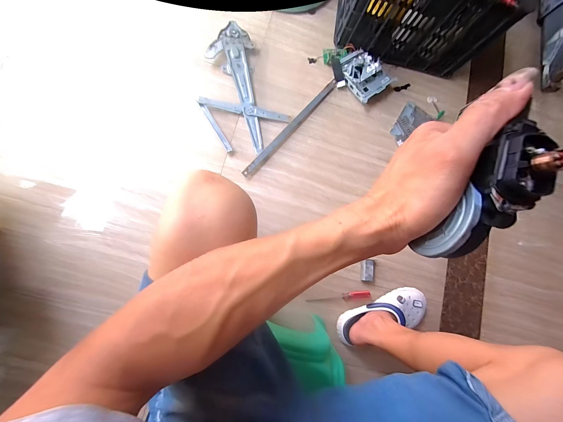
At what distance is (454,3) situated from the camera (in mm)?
689

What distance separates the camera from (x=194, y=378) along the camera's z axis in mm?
269

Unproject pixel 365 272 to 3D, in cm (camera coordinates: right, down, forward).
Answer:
(26.5, 19.4, 76.6)

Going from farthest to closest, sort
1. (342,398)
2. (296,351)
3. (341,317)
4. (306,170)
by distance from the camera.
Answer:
(306,170) → (341,317) → (296,351) → (342,398)

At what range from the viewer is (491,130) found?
142mm

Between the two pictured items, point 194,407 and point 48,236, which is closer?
point 194,407

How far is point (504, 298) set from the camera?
34.69 inches

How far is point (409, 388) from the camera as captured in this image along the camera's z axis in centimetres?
39.3

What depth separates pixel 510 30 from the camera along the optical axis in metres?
1.119

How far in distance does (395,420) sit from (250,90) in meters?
0.888

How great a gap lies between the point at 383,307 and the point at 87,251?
891 millimetres

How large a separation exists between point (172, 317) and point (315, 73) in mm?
918

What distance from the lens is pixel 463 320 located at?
2.656ft

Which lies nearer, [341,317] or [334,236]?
[334,236]

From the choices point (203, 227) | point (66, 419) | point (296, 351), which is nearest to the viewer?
point (66, 419)

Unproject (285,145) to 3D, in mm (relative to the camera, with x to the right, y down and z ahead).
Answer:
(13, -220, 812)

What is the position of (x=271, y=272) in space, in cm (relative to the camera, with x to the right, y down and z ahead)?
(-0.7, 4.7, 18.2)

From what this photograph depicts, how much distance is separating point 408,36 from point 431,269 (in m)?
0.799

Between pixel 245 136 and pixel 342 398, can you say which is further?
pixel 245 136

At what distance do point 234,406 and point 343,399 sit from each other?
212mm

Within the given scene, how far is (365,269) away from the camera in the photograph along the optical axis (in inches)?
30.10

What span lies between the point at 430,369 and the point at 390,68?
38.30 inches

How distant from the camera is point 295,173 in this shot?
799 millimetres
